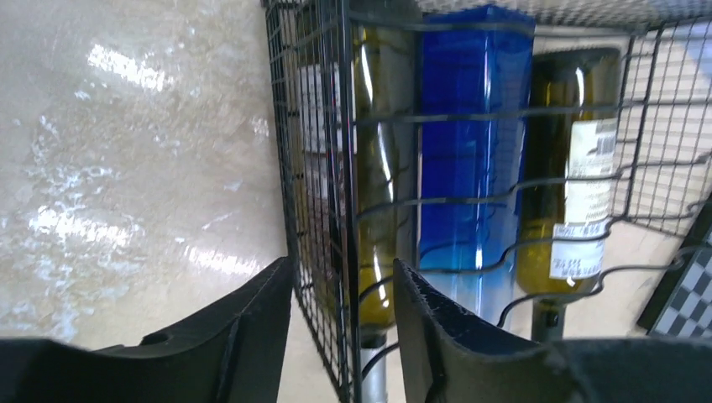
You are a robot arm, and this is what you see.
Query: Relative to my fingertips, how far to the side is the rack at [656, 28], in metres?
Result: right by 0.317
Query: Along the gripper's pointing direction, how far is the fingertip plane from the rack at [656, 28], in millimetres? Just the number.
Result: 305
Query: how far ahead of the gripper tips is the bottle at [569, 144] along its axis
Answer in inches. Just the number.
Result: 5.0
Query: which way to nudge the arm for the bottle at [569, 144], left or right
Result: right
